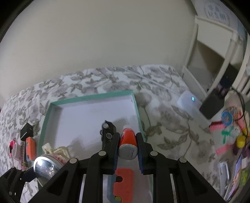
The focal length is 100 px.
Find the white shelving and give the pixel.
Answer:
(211, 62)

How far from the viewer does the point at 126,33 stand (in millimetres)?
265

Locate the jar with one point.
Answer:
[46,167]

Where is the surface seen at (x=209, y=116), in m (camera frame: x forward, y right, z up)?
(0.170, 0.201, -0.015)

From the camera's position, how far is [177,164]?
0.215 feet

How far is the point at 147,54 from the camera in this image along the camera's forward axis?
0.33 m

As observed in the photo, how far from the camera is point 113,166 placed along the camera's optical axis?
0.07m

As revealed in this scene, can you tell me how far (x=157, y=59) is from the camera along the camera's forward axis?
0.35 m

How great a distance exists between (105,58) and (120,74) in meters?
0.10

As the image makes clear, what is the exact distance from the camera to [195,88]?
317mm

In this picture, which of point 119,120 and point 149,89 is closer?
point 119,120

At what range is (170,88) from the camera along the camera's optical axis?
27.7 centimetres

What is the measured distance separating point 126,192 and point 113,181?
0.094ft

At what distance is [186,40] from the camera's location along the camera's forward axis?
0.27 meters

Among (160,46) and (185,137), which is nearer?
(185,137)

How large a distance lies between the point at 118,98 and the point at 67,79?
0.791 ft

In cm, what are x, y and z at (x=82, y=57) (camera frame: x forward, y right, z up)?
(31.2, -17.5, 20.8)

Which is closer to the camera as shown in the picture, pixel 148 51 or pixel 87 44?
pixel 87 44
